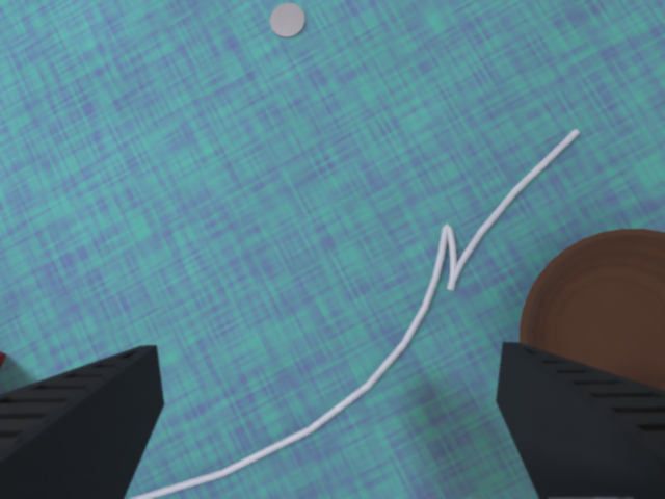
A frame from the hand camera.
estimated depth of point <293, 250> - 239 mm.
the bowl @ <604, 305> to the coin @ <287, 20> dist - 231 mm.
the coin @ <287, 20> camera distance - 249 mm.
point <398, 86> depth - 242 mm.
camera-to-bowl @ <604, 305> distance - 219 mm.
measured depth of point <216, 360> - 238 mm.
